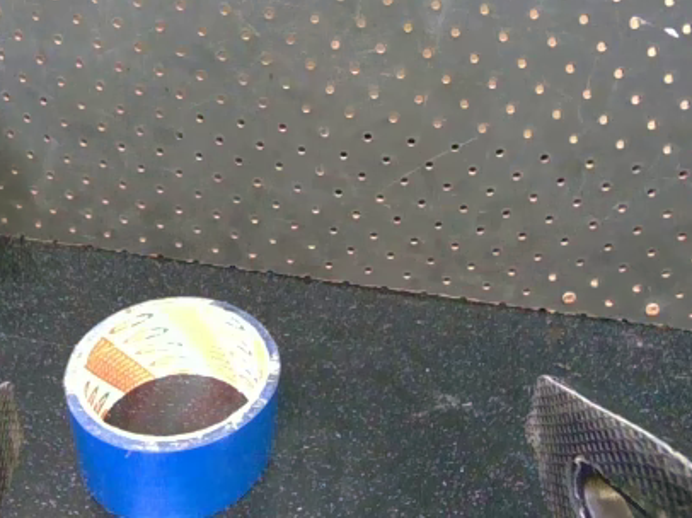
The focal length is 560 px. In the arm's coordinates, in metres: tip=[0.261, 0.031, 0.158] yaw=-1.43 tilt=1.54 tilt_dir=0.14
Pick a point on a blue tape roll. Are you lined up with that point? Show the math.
Blue tape roll: at (174, 404)
Going straight down, the gripper lands: below the picture
Gap right in the picture ≈ -0.044 m
Gap up in the picture ≈ 0.122 m
Picture right, in the arm's axes = (cos(yaw), sin(yaw)) = (cos(-1.43), sin(-1.43)) = (0.140, -0.990)
Picture up, in the arm's axes = (-sin(yaw), cos(yaw)) = (0.990, 0.140)
Move = gap right * picture right + gap up * picture up = -0.044 * (0.140, -0.990) + 0.122 * (0.990, 0.140) = (0.115, 0.061) m
New position = tip + move = (0.261, 0.031) + (0.115, 0.061) = (0.376, 0.092) m
Distance to move = sqrt(0.115^2 + 0.061^2) = 0.130 m
Lined up (within 0.02 m)? 0.130 >= 0.02, so no
